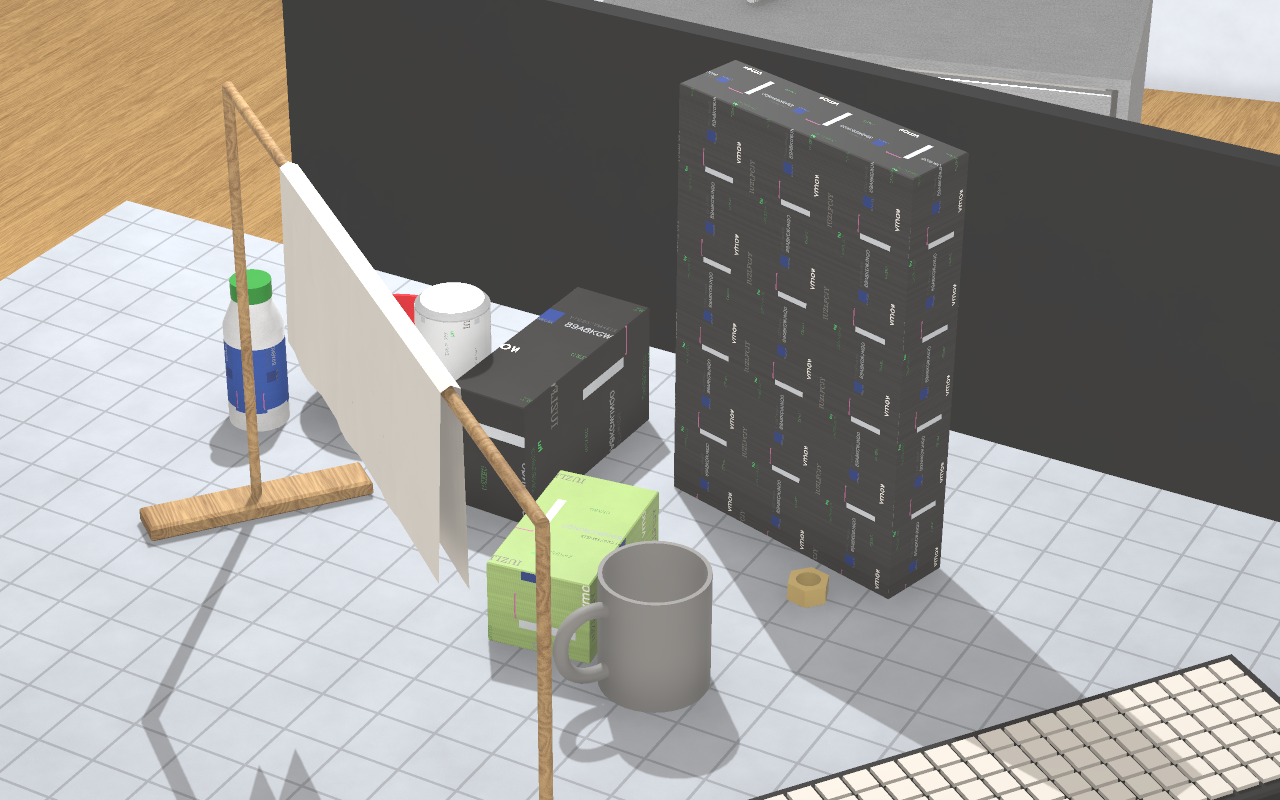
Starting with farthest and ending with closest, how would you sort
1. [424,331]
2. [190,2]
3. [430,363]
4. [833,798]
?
[190,2], [424,331], [833,798], [430,363]

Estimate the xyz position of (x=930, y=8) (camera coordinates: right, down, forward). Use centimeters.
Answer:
(33.4, -45.0, 337.8)

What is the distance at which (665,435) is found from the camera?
2.142 meters

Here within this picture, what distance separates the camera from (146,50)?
448.8 centimetres

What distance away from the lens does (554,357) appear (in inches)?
80.67

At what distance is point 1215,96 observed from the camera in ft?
14.331

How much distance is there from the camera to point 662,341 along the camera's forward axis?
8.445 ft

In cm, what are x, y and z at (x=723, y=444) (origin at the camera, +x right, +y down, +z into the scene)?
(5.8, 3.1, 202.5)

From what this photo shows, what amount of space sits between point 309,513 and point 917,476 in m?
0.430

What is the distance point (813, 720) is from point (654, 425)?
0.371 meters

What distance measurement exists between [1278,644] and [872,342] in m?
0.335

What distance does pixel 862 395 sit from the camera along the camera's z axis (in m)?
1.907

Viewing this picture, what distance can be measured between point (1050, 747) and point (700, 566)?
24.6cm

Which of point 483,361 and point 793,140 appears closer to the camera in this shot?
point 793,140

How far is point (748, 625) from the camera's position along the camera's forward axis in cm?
193.6

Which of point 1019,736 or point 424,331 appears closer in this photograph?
point 1019,736

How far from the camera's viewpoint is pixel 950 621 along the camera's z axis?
194.1 centimetres
